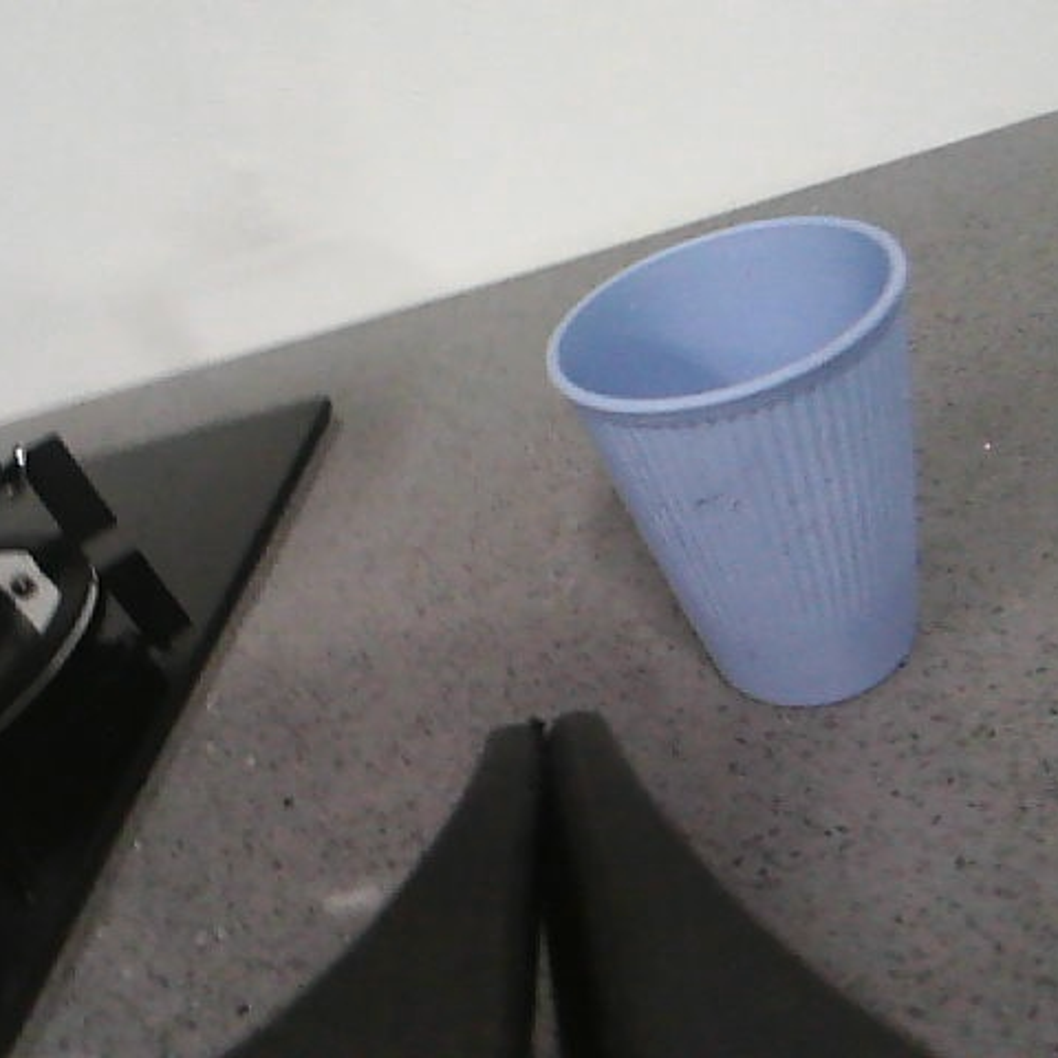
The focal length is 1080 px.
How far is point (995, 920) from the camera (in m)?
0.221
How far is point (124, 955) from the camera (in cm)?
29.4
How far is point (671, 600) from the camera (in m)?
0.332
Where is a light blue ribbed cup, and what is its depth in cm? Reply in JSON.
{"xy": [721, 419], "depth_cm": 21.4}
